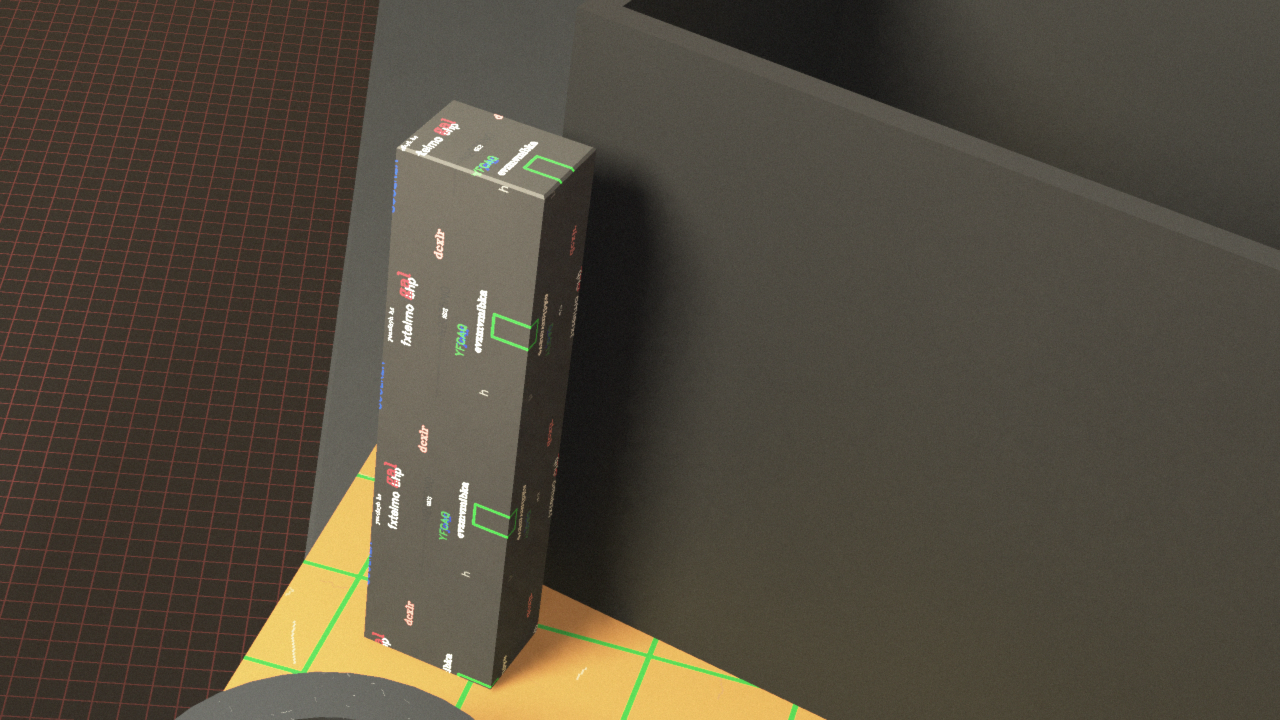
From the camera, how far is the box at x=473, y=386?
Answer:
approx. 71.4 centimeters
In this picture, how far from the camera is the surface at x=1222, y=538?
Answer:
approx. 67.4 centimeters
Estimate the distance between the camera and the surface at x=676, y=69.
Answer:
approx. 69.4 centimeters
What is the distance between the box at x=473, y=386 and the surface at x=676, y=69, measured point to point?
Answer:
approx. 11.3 centimeters
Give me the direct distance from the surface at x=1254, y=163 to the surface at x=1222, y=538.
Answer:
approx. 19.8 centimeters
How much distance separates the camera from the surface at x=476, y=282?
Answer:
approx. 69.4 centimeters
